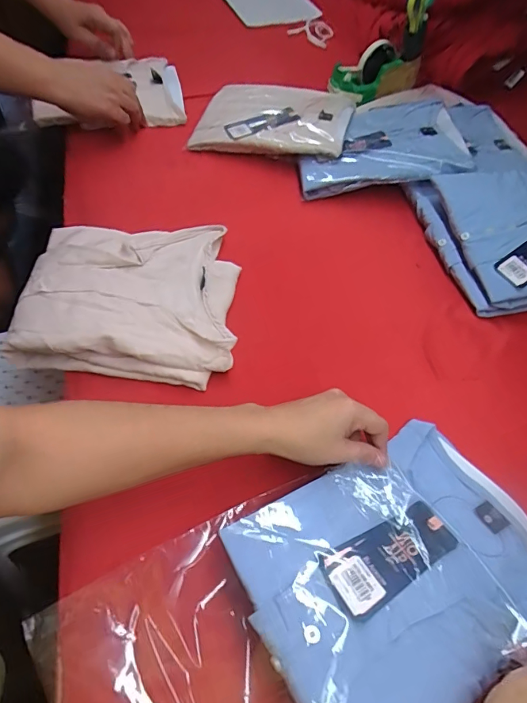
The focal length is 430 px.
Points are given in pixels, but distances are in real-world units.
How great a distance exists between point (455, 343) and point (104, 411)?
1.363 feet

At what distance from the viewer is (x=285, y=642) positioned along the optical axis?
31.3cm

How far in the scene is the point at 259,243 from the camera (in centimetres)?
59.7

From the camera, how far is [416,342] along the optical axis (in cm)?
52.7

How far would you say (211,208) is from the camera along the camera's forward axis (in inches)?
27.35

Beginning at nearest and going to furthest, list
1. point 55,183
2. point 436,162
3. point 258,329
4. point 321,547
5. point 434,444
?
point 321,547
point 434,444
point 258,329
point 436,162
point 55,183

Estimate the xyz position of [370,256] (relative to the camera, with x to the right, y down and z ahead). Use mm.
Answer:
(151, -135, 612)

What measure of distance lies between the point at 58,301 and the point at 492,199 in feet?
1.88

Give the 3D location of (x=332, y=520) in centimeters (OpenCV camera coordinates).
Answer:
(6.0, 14.6, 37.4)

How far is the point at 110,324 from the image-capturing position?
18.60 inches

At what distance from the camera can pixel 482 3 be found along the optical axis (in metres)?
0.79

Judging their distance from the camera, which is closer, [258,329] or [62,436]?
[62,436]

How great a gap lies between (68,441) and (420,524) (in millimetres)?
298

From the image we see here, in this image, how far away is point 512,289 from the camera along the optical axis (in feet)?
1.77

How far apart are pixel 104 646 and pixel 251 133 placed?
0.70 meters

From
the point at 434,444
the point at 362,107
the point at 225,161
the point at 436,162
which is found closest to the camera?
the point at 434,444

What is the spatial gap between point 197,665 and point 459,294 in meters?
0.51

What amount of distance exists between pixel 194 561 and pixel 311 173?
566 millimetres

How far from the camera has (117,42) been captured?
2.743ft

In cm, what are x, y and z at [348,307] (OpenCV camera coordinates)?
(10.7, -5.5, 54.0)

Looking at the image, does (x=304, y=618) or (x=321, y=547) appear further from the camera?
(x=321, y=547)

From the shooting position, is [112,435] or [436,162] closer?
[112,435]

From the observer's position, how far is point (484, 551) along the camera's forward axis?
36.8 cm
